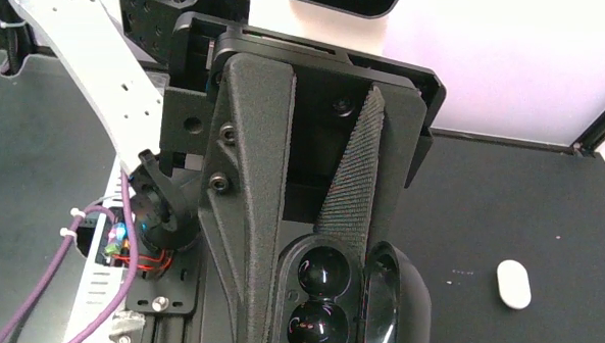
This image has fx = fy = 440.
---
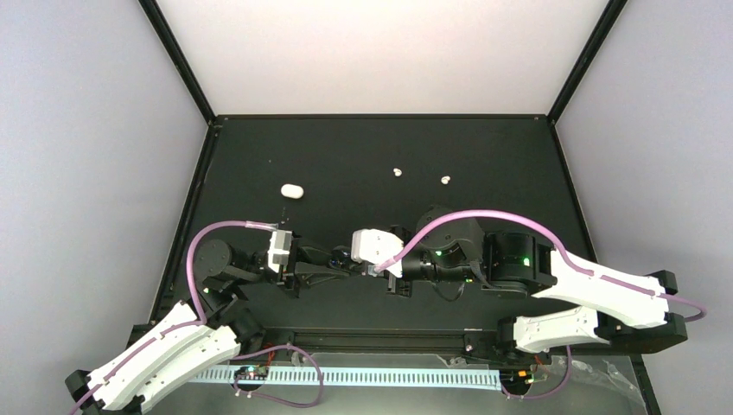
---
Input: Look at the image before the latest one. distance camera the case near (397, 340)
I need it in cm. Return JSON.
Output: {"estimate_cm": 10.1}
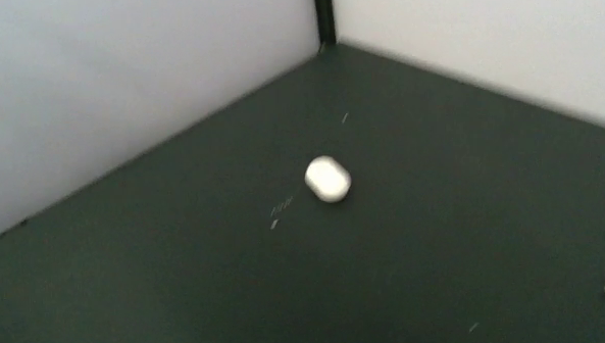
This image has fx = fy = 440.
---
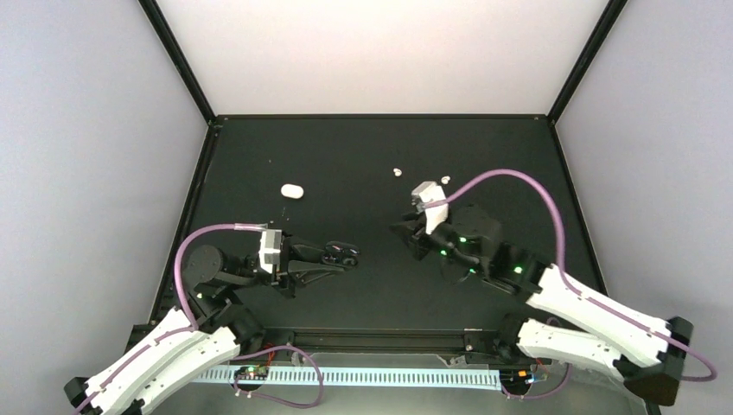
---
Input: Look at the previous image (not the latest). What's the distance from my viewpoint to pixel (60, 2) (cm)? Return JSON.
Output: {"estimate_cm": 59.3}
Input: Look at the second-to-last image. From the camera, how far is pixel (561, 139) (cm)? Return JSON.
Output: {"estimate_cm": 57.4}
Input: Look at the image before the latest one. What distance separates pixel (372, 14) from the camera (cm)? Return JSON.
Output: {"estimate_cm": 80.4}
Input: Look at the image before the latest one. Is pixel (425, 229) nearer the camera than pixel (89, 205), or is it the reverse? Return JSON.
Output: {"estimate": "pixel (425, 229)"}
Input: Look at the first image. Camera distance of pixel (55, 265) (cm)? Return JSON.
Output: {"estimate_cm": 46.3}
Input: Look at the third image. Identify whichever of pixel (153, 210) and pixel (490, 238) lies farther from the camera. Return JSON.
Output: {"estimate": "pixel (153, 210)"}
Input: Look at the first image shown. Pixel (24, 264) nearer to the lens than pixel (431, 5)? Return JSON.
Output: {"estimate": true}
